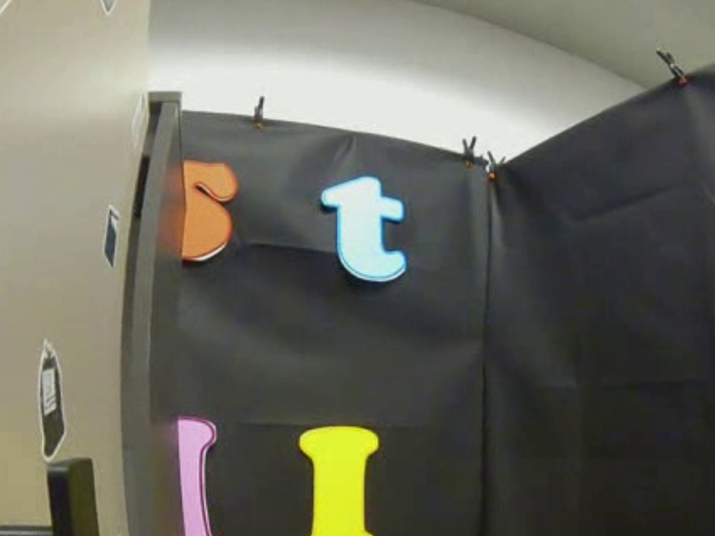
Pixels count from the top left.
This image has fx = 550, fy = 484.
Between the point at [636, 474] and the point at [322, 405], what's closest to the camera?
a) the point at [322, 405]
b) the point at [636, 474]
b
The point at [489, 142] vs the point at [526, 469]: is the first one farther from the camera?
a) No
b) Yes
b
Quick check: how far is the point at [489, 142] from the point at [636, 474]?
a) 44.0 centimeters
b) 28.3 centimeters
b
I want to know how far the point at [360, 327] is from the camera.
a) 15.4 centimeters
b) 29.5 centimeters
b
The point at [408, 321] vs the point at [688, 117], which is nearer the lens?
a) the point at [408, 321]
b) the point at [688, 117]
b
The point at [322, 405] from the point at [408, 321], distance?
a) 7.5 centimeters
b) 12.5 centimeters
a
